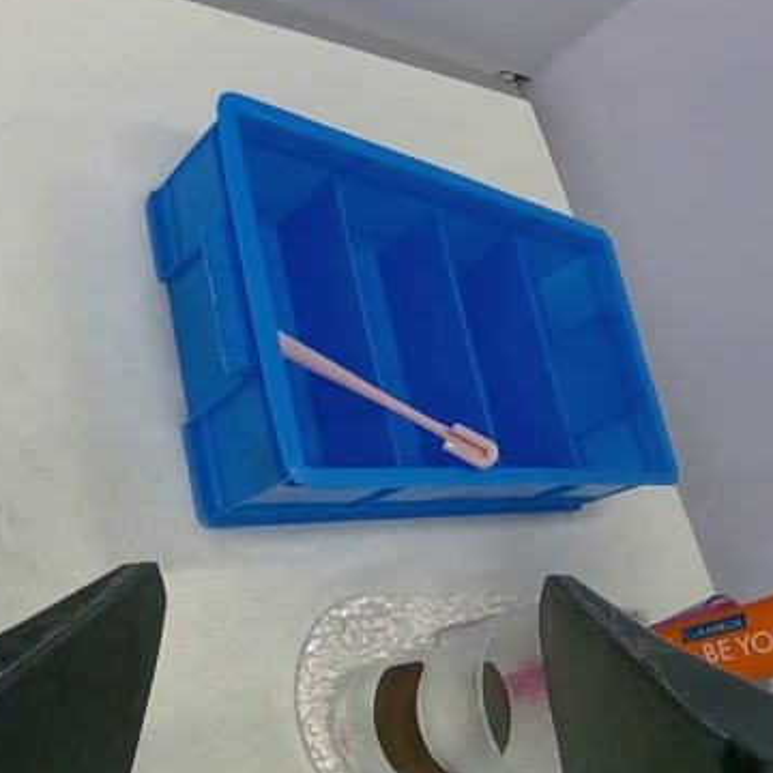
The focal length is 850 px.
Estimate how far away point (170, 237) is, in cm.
44.0
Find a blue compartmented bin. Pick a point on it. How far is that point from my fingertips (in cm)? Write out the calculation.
Where the fingertips would meet: pixel (347, 590), depth ~ 14.9 cm
Blue compartmented bin: pixel (391, 295), depth ~ 55.6 cm
Forward = object depth - fingertip depth = 55.6 - 14.9 = 40.7 cm
Right of the fingertips ~ 1.6 cm
Down from the fingertips ~ -14.7 cm
Total distance = sqrt(forward**2 + right**2 + down**2) = sqrt(40.7**2 + 1.6**2 + (-14.7)**2) = 43.3 cm
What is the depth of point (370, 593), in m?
0.482
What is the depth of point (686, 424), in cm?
79.5
